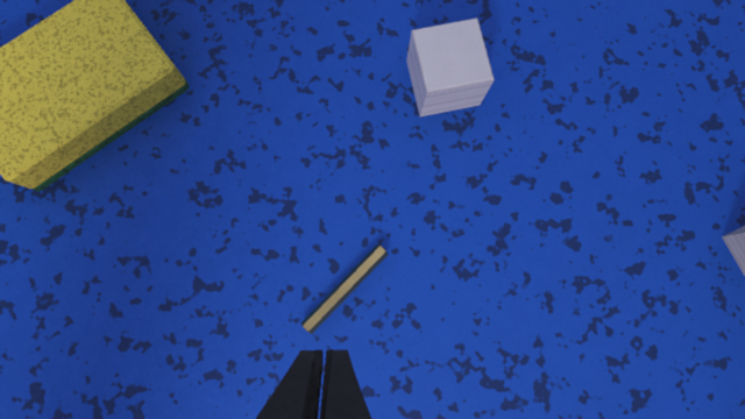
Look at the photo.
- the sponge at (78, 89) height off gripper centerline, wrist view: up 4.6 cm
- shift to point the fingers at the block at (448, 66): right 6.0 cm and up 5.9 cm
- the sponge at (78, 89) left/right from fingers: left 15.1 cm
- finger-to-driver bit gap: 15.7 cm
